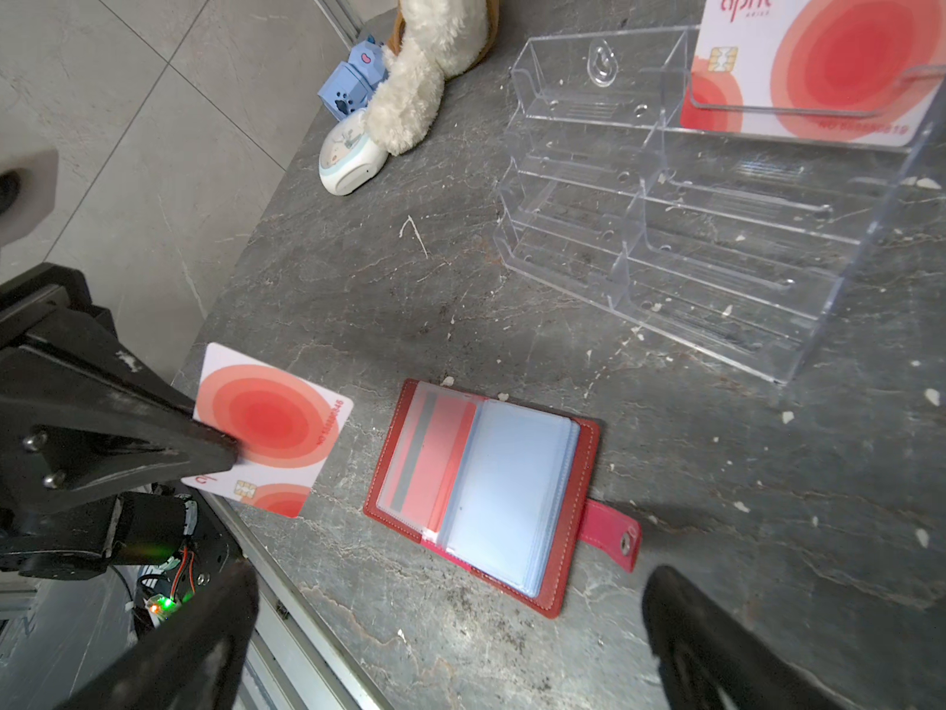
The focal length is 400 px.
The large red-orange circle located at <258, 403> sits 101 mm from the gripper's fingertips.
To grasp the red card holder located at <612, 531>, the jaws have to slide right.
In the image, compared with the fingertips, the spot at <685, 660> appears lower.
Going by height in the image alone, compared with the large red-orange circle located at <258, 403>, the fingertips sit lower.
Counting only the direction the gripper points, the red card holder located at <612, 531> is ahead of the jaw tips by 82 mm.
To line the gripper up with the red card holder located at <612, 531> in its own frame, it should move 84 mm to the right and 80 mm down.
